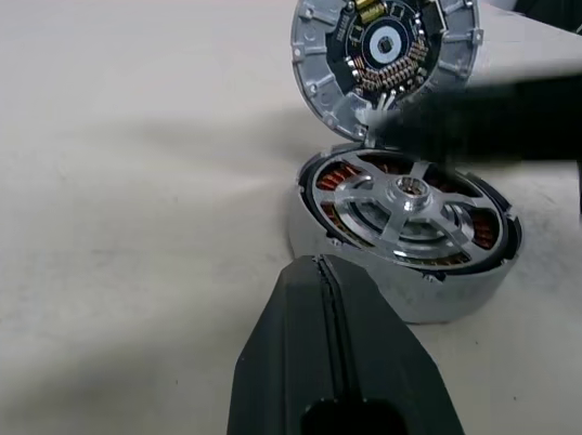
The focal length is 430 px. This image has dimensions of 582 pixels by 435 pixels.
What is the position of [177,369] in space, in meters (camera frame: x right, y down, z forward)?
(-0.036, 0.048, 0.131)

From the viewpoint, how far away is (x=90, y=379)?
0.409ft

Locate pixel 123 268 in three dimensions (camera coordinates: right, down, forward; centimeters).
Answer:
(-6.5, 2.0, 16.3)

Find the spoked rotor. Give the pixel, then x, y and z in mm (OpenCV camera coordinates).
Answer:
(409, 206), at (46, -4, 170)

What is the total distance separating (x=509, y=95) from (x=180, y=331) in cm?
13.0

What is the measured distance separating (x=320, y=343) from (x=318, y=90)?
15.3 cm

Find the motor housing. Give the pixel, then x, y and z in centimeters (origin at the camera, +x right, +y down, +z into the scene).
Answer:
(402, 233), at (4.2, 0.6, 16.2)

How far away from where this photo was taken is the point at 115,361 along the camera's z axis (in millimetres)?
130

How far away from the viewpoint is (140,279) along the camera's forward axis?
160 millimetres

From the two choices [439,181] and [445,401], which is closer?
[445,401]

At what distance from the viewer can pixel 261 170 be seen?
9.15 inches

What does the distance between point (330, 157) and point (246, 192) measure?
0.050 meters

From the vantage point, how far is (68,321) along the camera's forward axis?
0.140 m

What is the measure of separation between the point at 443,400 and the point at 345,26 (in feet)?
0.565

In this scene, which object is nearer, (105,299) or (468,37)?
(105,299)

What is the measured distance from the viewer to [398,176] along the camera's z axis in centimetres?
18.2

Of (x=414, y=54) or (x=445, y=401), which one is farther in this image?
(x=414, y=54)

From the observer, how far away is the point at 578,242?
0.735 feet

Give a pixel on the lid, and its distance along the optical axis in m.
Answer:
(385, 50), 0.200 m

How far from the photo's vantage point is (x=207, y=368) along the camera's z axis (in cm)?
13.3
